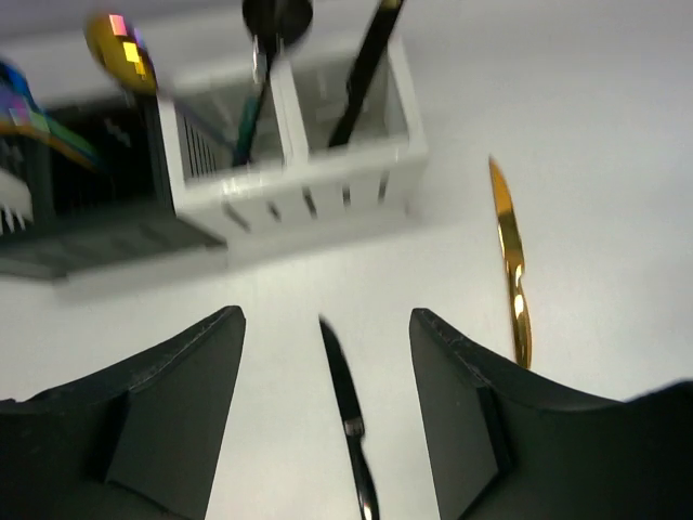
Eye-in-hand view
> Between the surface at (26, 99) and the surface at (435, 152), which is nearer the lens?
I'd say the surface at (26, 99).
> Looking at this photo, what's the depth of the surface at (170, 42)?
46.3 cm, roughly.
> distance camera the surface at (434, 242)
The depth is 41.8 cm.
> What depth does the camera see the surface at (265, 400) at?
Its depth is about 40.4 cm.
> Would you say the surface at (506, 217) is behind the surface at (62, 441), depth-wise, from the camera's view? Return a boolean.
True
